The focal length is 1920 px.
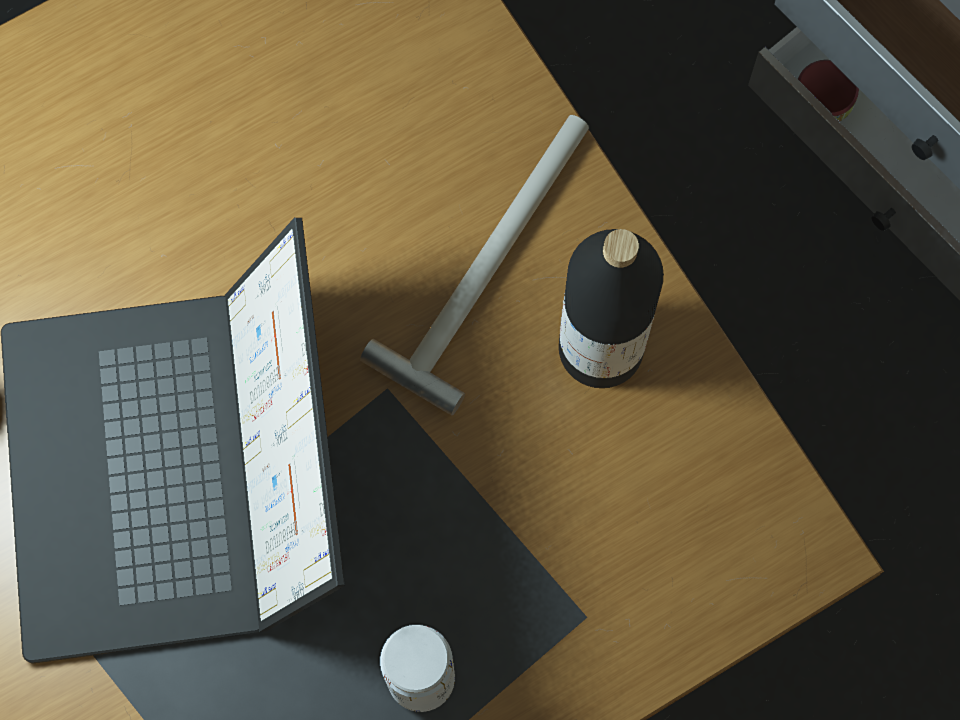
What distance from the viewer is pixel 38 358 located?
196.4 cm

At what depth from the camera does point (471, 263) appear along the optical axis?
2005mm

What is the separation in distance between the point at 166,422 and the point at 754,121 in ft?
3.874

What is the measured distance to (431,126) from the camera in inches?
80.65

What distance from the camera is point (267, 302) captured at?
1865 millimetres

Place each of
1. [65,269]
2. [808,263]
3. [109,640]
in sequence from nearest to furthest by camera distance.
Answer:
[109,640] → [65,269] → [808,263]

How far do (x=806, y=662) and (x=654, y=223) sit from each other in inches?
25.67

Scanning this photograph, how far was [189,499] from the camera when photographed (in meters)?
1.922

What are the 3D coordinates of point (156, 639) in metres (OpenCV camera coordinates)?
(-0.317, 0.274, 1.884)

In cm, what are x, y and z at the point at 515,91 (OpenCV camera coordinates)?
(3.8, -28.8, 205.9)

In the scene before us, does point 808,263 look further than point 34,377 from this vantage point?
Yes

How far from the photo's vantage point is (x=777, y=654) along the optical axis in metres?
2.574

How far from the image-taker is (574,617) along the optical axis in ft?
6.234

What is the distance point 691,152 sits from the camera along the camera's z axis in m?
2.777

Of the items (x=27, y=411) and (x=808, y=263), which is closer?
(x=27, y=411)

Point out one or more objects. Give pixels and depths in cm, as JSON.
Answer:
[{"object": "laptop", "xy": [171, 466], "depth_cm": 193.2}, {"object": "bottle", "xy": [609, 307], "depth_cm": 173.3}]

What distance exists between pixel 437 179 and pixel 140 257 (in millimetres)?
322

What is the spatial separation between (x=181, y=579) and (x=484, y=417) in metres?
0.344
